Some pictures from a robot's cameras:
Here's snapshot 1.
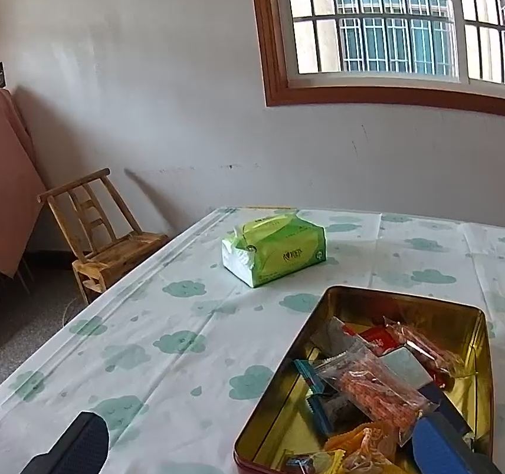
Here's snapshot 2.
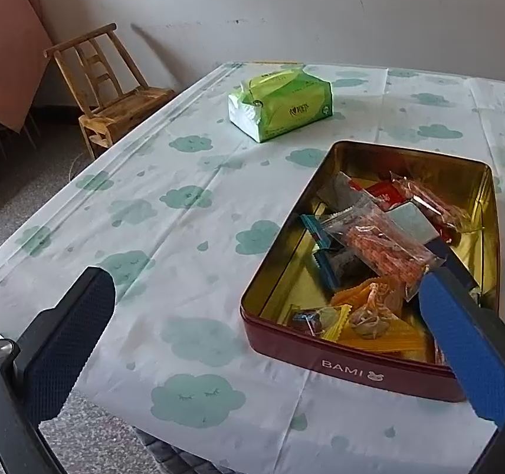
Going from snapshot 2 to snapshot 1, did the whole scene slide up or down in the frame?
Down
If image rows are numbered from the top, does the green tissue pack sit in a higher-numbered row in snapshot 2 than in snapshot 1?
No
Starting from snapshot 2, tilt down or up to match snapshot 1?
Up
